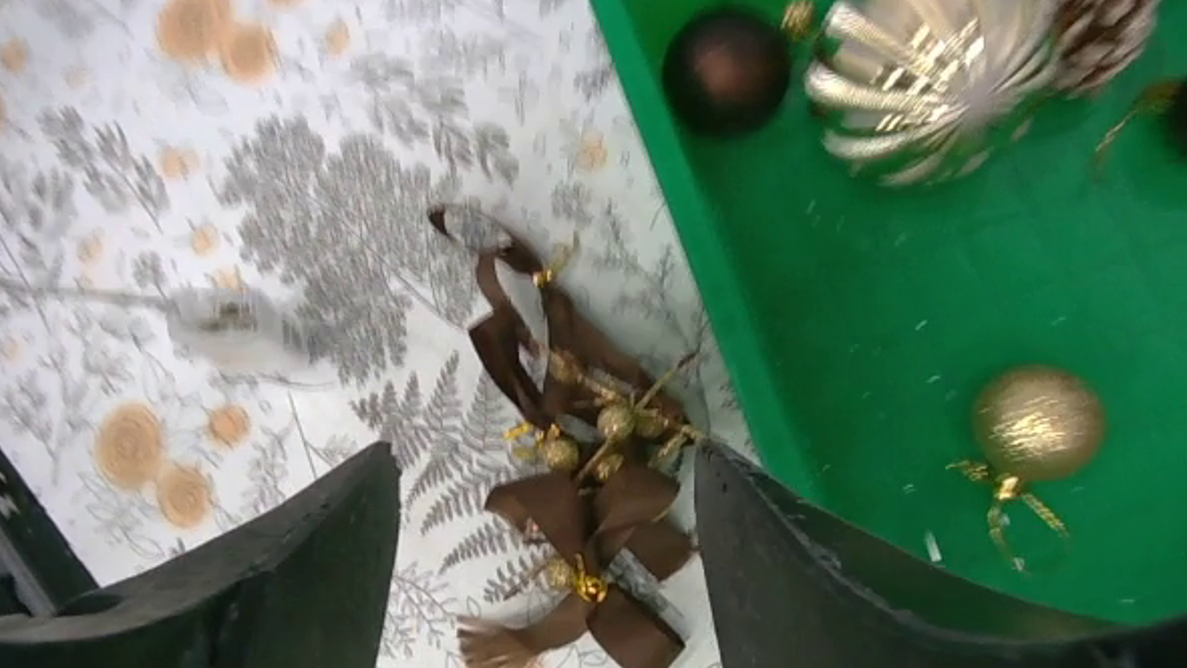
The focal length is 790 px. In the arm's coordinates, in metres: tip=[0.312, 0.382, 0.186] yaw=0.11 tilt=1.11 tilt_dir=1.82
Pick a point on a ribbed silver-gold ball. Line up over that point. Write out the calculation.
Ribbed silver-gold ball: at (936, 41)
Spot straight below the gripper: (652, 498)
Error right in the picture ≈ 0.099 m
Error up in the picture ≈ 0.132 m
Picture right, in the arm's axes = (cos(yaw), sin(yaw)) = (cos(0.11), sin(0.11)) = (0.994, 0.110)
Picture up, in the arm's axes = (-sin(yaw), cos(yaw)) = (-0.110, 0.994)
Move = error right × picture right + error up × picture up = 0.099 × (0.994, 0.110) + 0.132 × (-0.110, 0.994) = (0.084, 0.142) m
New position = tip + move = (0.312, 0.382) + (0.084, 0.142) = (0.396, 0.524) m
Length of the move = √(0.084² + 0.142²) = 0.165 m
Lined up to begin with (within 0.02 m)? 0.165 ≥ 0.02, so no
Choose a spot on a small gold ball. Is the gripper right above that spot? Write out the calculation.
Small gold ball: at (1037, 419)
Spot straight below the gripper: (652, 498)
Error right in the picture ≈ 0.123 m
Error up in the picture ≈ 0.022 m
Picture right, in the arm's axes = (cos(yaw), sin(yaw)) = (cos(0.11), sin(0.11)) = (0.994, 0.110)
Picture up, in the arm's axes = (-sin(yaw), cos(yaw)) = (-0.110, 0.994)
Move = error right × picture right + error up × picture up = 0.123 × (0.994, 0.110) + 0.022 × (-0.110, 0.994) = (0.120, 0.035) m
New position = tip + move = (0.312, 0.382) + (0.120, 0.035) = (0.432, 0.417) m
Length of the move = √(0.120² + 0.035²) = 0.125 m
Lined up (within 0.02 m)? 0.125 ≥ 0.02, so no
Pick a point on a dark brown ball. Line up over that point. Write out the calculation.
Dark brown ball: at (725, 67)
Spot straight below the gripper: (652, 498)
Error right in the picture ≈ 0.035 m
Error up in the picture ≈ 0.150 m
Picture right, in the arm's axes = (cos(yaw), sin(yaw)) = (cos(0.11), sin(0.11)) = (0.994, 0.110)
Picture up, in the arm's axes = (-sin(yaw), cos(yaw)) = (-0.110, 0.994)
Move = error right × picture right + error up × picture up = 0.035 × (0.994, 0.110) + 0.150 × (-0.110, 0.994) = (0.018, 0.153) m
New position = tip + move = (0.312, 0.382) + (0.018, 0.153) = (0.330, 0.535) m
Length of the move = √(0.018² + 0.153²) = 0.154 m
Lined up to begin with (within 0.02 m)? 0.154 ≥ 0.02, so no
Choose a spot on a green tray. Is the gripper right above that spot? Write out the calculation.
Green tray: at (805, 373)
Spot straight below the gripper: (652, 498)
Error right in the picture ≈ 0.056 m
Error up in the picture ≈ 0.046 m
Picture right, in the arm's axes = (cos(yaw), sin(yaw)) = (cos(0.11), sin(0.11)) = (0.994, 0.110)
Picture up, in the arm's axes = (-sin(yaw), cos(yaw)) = (-0.110, 0.994)
Move = error right × picture right + error up × picture up = 0.056 × (0.994, 0.110) + 0.046 × (-0.110, 0.994) = (0.051, 0.052) m
New position = tip + move = (0.312, 0.382) + (0.051, 0.052) = (0.363, 0.434) m
Length of the move = √(0.051² + 0.052²) = 0.073 m
Lined up (within 0.02 m)? 0.073 ≥ 0.02, so no
